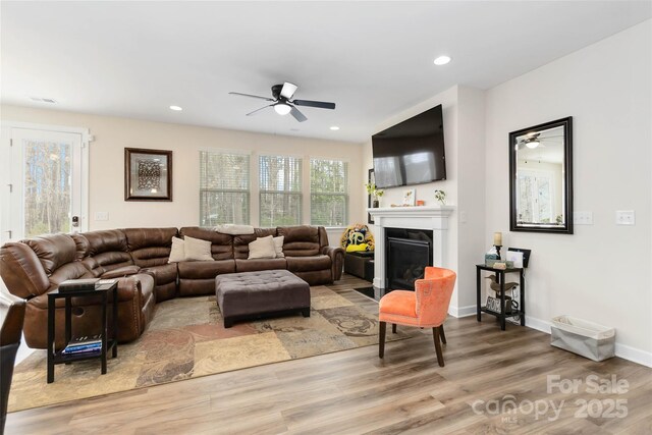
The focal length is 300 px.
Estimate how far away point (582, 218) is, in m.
2.82
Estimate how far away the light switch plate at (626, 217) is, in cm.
253.7
